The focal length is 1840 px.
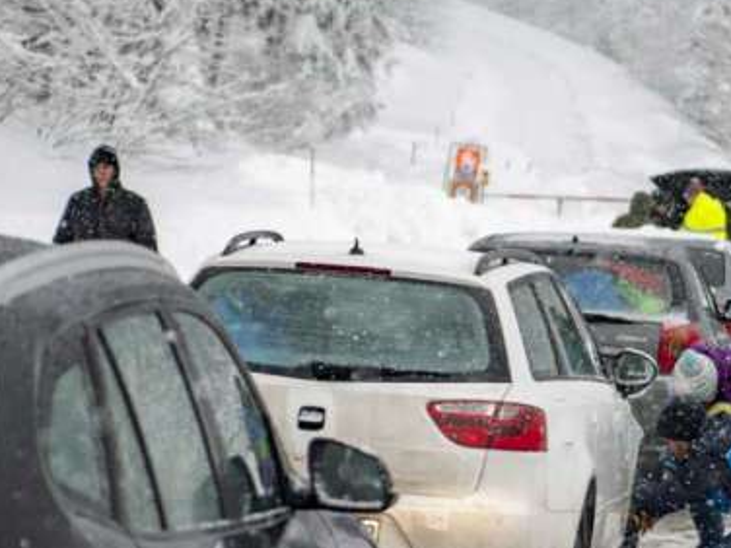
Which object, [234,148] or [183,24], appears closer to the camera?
[183,24]

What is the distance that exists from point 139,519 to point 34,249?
0.63 metres

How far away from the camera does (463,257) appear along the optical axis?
774 cm

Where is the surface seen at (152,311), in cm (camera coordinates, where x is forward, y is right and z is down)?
(356, -41, 7)

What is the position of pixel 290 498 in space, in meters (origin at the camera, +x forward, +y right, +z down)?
(4.10, -0.17, 0.50)

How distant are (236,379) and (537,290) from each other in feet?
13.4

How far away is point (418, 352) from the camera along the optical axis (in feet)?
23.5

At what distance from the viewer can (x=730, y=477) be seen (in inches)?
360

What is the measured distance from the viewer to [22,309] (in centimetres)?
291

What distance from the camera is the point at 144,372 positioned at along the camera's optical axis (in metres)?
3.39

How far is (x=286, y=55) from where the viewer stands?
4005 centimetres

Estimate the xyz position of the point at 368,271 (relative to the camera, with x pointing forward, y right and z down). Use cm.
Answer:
(734, 1, -1)

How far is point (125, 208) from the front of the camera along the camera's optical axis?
12718mm

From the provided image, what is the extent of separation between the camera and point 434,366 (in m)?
7.11

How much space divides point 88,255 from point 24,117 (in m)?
24.1

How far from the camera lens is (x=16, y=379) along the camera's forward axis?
2745 mm

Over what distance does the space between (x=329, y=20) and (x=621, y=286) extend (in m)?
31.0

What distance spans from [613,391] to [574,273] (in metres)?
3.06

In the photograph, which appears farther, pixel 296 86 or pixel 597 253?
pixel 296 86

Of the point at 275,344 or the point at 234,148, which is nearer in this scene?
the point at 275,344

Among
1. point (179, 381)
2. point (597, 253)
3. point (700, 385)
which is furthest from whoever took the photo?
point (597, 253)

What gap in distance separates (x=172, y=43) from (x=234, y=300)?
18299mm

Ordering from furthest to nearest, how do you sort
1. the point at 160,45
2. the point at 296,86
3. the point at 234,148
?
the point at 296,86, the point at 234,148, the point at 160,45
